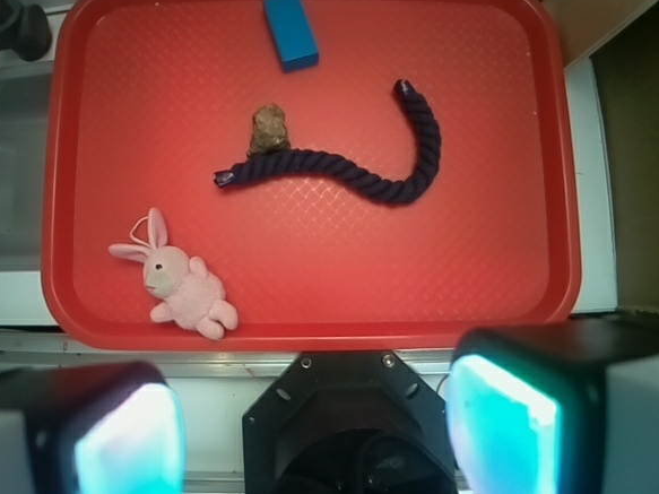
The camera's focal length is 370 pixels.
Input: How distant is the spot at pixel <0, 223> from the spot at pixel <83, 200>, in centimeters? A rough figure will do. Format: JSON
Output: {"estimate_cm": 8}
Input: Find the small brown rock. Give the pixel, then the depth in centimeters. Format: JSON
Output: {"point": [269, 128], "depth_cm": 27}
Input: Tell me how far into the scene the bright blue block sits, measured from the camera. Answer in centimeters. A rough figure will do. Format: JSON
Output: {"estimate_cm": 28}
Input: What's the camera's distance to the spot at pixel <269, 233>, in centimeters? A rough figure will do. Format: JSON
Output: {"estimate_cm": 28}
